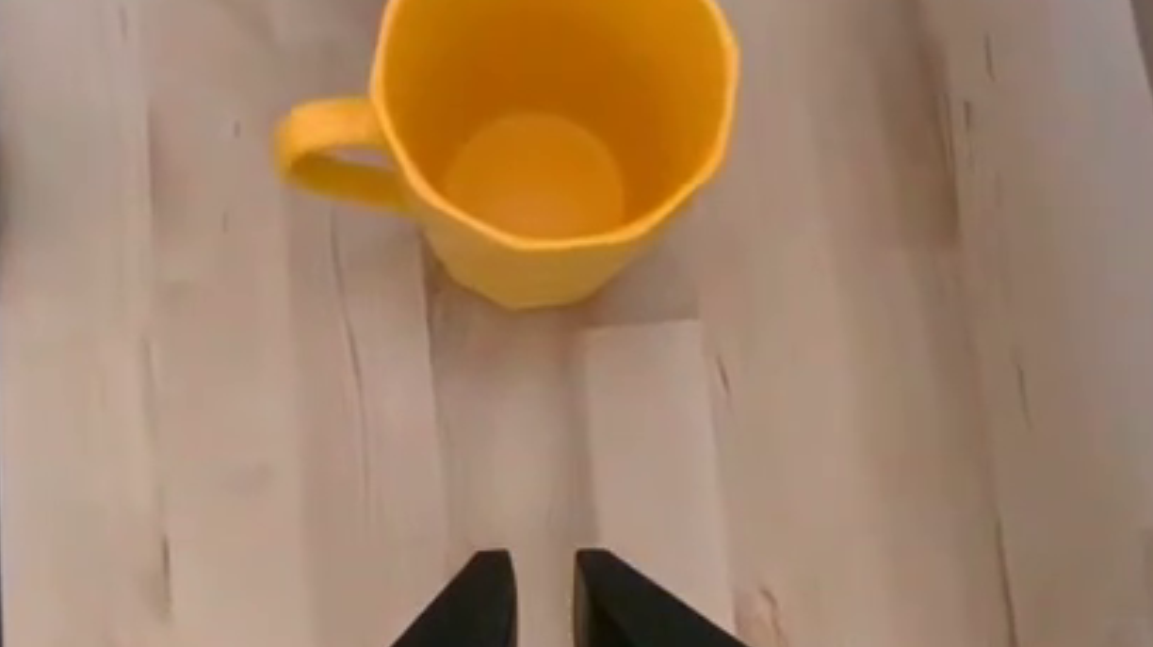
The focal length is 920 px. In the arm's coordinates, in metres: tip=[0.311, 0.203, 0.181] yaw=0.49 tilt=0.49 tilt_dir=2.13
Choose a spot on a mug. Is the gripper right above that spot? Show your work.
Mug: at (544, 114)
Going straight down, the gripper lands at: (518, 561)
Error right in the image ≈ 0.009 m
Error up in the image ≈ 0.151 m
Image right, in the arm's axes = (cos(yaw), sin(yaw)) = (cos(0.49), sin(0.49)) = (0.882, 0.471)
Image up, in the arm's axes = (-sin(yaw), cos(yaw)) = (-0.471, 0.882)
Move = error right × image right + error up × image up = 0.009 × (0.882, 0.471) + 0.151 × (-0.471, 0.882) = (-0.063, 0.137) m
New position = tip + move = (0.311, 0.203) + (-0.063, 0.137) = (0.248, 0.340) m
Length of the move = √((-0.063)² + 0.137²) = 0.151 m
Lined up (within 0.02 m)? 0.151 ≥ 0.02, so no
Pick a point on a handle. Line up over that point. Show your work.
Handle: at (332, 125)
Going straight down, the gripper lands at: (518, 561)
Error right in the image ≈ -0.050 m
Error up in the image ≈ 0.113 m
Image right, in the arm's axes = (cos(yaw), sin(yaw)) = (cos(0.49), sin(0.49)) = (0.882, 0.471)
Image up, in the arm's axes = (-sin(yaw), cos(yaw)) = (-0.471, 0.882)
Move = error right × image right + error up × image up = -0.050 × (0.882, 0.471) + 0.113 × (-0.471, 0.882) = (-0.097, 0.076) m
New position = tip + move = (0.311, 0.203) + (-0.097, 0.076) = (0.214, 0.279) m
Length of the move = √((-0.097)² + 0.076²) = 0.123 m
Lined up before the move (within 0.02 m)? 0.123 ≥ 0.02, so no
